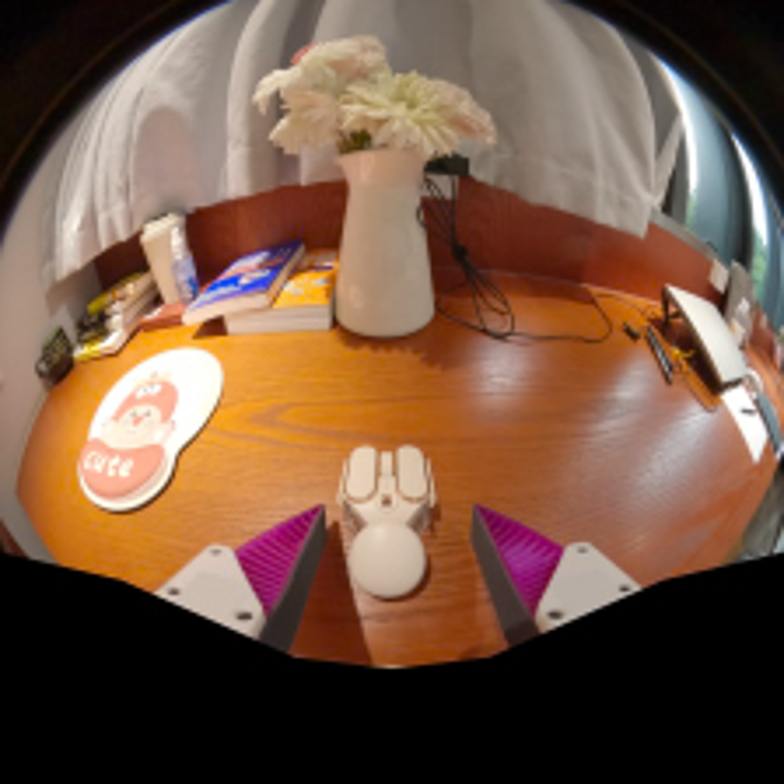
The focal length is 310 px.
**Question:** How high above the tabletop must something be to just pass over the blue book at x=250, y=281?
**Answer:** 6.3 centimeters

